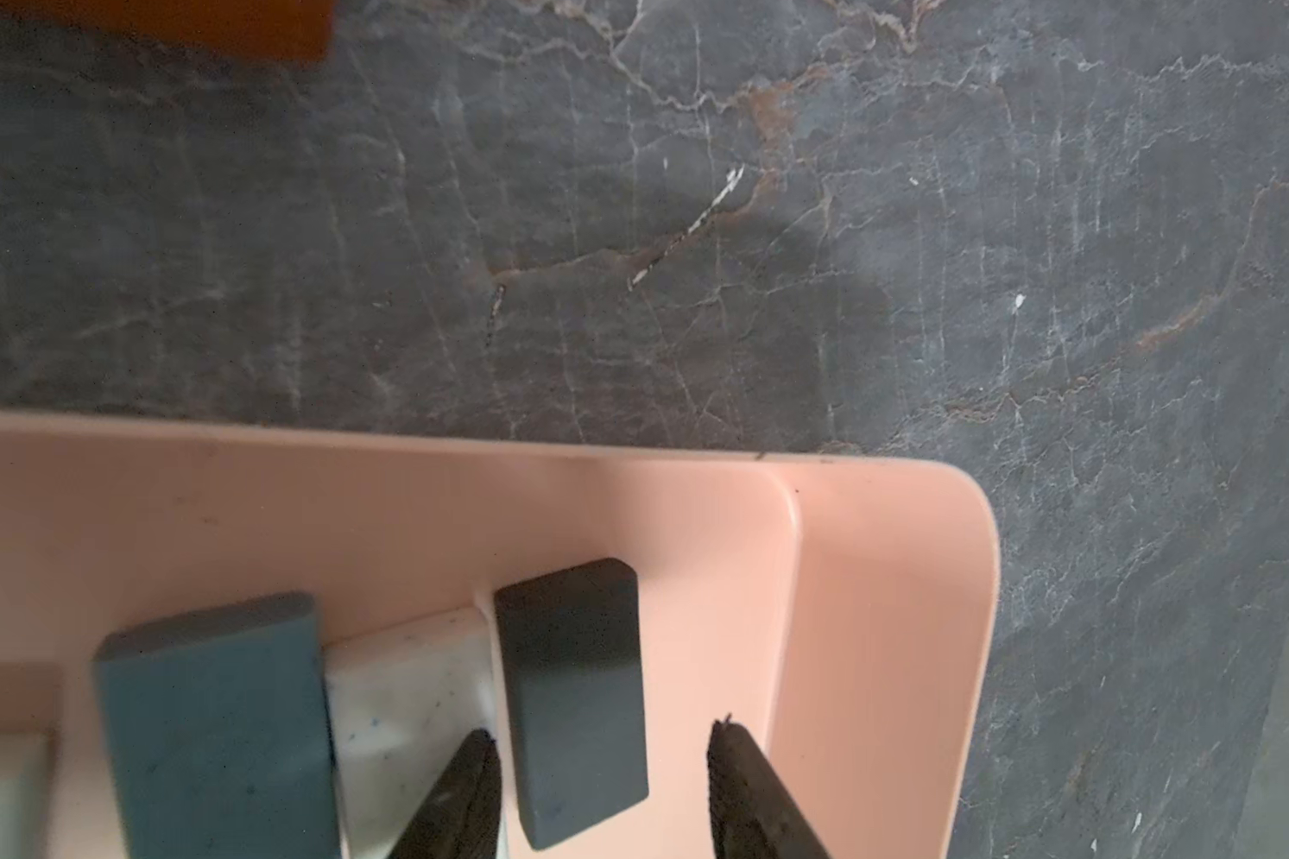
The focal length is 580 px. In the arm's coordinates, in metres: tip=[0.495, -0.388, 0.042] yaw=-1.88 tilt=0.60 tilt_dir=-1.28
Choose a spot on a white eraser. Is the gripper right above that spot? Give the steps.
White eraser: at (405, 706)
Where the gripper would land: (590, 750)
Error right in the image: about -0.030 m
Error up in the image: about 0.017 m
Image right, in the arm's axes = (cos(yaw), sin(yaw)) = (cos(-1.88), sin(-1.88)) = (-0.304, -0.953)
Image up, in the arm's axes = (-sin(yaw), cos(yaw)) = (0.953, -0.304)
Move = error right * image right + error up * image up = -0.030 * (-0.304, -0.953) + 0.017 * (0.953, -0.304) = (0.025, 0.023) m
Goal = tip + move = (0.495, -0.388) + (0.025, 0.023) = (0.520, -0.365) m
Length of the move = sqrt(0.025^2 + 0.023^2) = 0.034 m
Lined up (within 0.02 m)? 0.034 >= 0.02, so no
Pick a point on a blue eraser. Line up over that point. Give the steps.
Blue eraser: at (222, 777)
Where the gripper would land: (590, 750)
Error right in the image: about -0.053 m
Error up in the image: about 0.014 m (measured parallel to the ground, though from here the point appears below the landing spot)
Image right, in the arm's axes = (cos(yaw), sin(yaw)) = (cos(-1.88), sin(-1.88)) = (-0.304, -0.953)
Image up, in the arm's axes = (-sin(yaw), cos(yaw)) = (0.953, -0.304)
Move = error right * image right + error up * image up = -0.053 * (-0.304, -0.953) + 0.014 * (0.953, -0.304) = (0.029, 0.046) m
Goal = tip + move = (0.495, -0.388) + (0.029, 0.046) = (0.524, -0.342) m
Length of the move = sqrt(0.029^2 + 0.046^2) = 0.054 m
Lined up before the move (within 0.02 m)? 0.054 >= 0.02, so no
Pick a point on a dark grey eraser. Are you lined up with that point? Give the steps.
Dark grey eraser: at (571, 701)
Where the gripper would land: (590, 750)
Error right in the image: about -0.004 m
Error up in the image: about 0.010 m
Image right, in the arm's axes = (cos(yaw), sin(yaw)) = (cos(-1.88), sin(-1.88)) = (-0.304, -0.953)
Image up, in the arm's axes = (-sin(yaw), cos(yaw)) = (0.953, -0.304)
Move = error right * image right + error up * image up = -0.004 * (-0.304, -0.953) + 0.010 * (0.953, -0.304) = (0.011, 0.001) m
Goal = tip + move = (0.495, -0.388) + (0.011, 0.001) = (0.506, -0.387) m
Length of the move = sqrt(0.011^2 + 0.001^2) = 0.011 m
Lined up (within 0.02 m)? 0.011 < 0.02, so yes
